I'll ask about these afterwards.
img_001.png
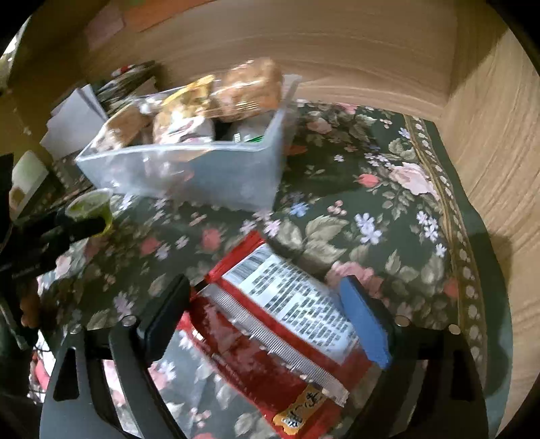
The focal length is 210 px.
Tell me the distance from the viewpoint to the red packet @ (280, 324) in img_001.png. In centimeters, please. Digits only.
10
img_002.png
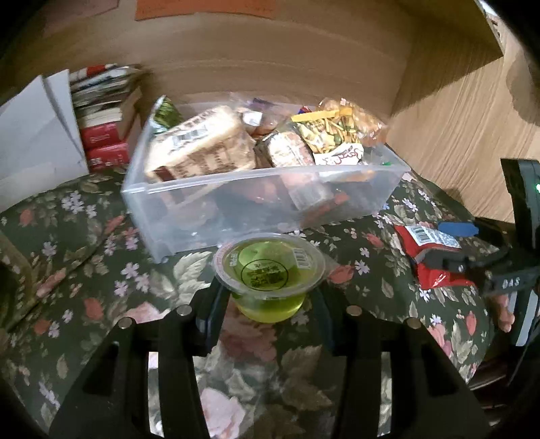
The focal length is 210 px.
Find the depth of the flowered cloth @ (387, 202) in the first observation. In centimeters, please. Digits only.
16
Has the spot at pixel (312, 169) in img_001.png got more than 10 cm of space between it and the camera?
yes
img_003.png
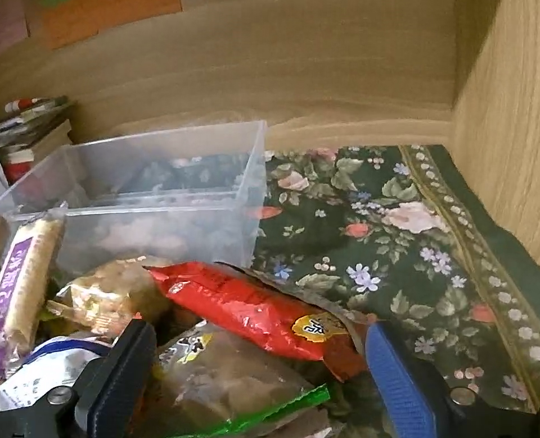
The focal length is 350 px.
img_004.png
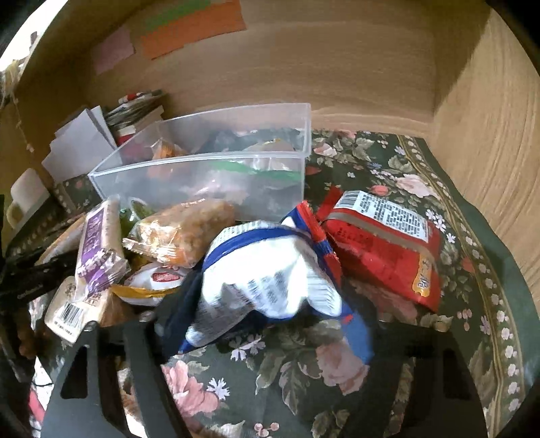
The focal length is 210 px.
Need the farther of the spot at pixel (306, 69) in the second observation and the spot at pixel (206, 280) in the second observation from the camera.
spot at pixel (306, 69) in the second observation
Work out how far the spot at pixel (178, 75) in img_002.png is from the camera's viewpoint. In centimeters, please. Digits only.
23
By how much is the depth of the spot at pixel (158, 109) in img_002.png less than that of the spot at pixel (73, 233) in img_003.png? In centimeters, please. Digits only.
9
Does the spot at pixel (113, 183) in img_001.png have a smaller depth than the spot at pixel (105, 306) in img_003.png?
no
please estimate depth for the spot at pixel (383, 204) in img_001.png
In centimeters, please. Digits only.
16
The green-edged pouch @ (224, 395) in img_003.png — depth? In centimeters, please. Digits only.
12
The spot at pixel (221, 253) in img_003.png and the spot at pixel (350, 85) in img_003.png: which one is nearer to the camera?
spot at pixel (221, 253) in img_003.png
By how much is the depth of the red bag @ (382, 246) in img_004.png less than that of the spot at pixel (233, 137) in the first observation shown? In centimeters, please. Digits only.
3
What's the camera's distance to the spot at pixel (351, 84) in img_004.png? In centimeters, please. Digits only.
26
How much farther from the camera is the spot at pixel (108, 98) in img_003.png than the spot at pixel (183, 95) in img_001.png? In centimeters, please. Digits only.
27
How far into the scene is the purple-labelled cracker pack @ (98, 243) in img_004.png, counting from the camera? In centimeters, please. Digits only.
11
